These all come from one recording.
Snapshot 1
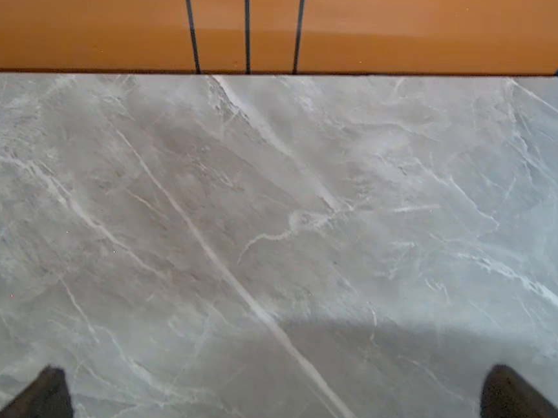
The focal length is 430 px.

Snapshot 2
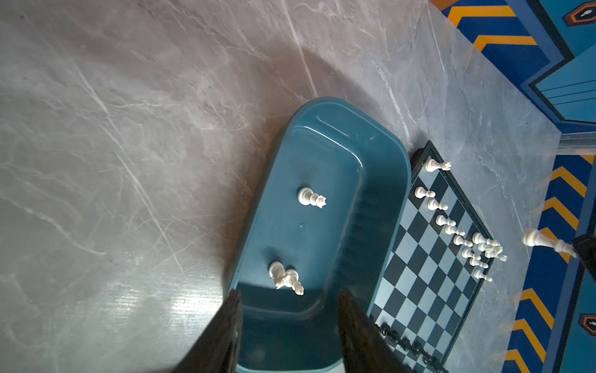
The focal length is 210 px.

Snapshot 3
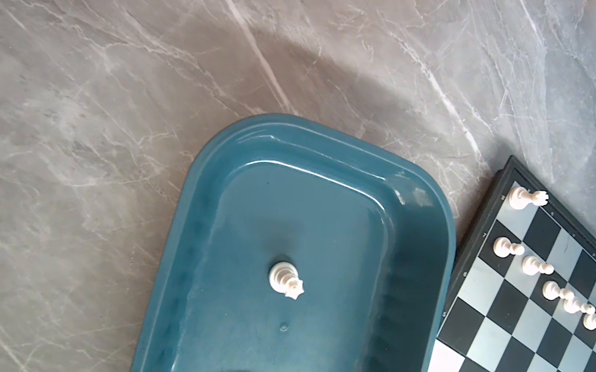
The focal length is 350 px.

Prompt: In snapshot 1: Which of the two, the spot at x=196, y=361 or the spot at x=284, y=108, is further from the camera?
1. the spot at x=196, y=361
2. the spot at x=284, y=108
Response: 2. the spot at x=284, y=108

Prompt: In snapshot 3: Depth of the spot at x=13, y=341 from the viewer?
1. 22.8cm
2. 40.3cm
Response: 1. 22.8cm

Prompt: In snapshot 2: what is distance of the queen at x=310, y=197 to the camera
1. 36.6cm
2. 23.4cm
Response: 2. 23.4cm

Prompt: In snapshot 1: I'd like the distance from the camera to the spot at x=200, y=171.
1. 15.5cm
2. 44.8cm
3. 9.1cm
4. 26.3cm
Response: 4. 26.3cm

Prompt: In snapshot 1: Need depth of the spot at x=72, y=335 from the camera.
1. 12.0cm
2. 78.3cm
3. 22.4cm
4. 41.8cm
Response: 3. 22.4cm

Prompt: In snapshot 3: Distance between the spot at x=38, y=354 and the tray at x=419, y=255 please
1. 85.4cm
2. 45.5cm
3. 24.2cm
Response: 3. 24.2cm

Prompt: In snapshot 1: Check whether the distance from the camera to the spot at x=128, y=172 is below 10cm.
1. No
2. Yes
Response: 1. No

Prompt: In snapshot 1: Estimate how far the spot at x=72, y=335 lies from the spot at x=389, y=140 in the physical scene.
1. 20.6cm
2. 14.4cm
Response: 1. 20.6cm

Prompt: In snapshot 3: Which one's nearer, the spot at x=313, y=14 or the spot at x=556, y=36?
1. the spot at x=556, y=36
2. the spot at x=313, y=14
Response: 2. the spot at x=313, y=14

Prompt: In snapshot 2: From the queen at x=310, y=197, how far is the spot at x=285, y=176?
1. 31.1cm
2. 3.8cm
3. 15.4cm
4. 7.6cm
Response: 2. 3.8cm

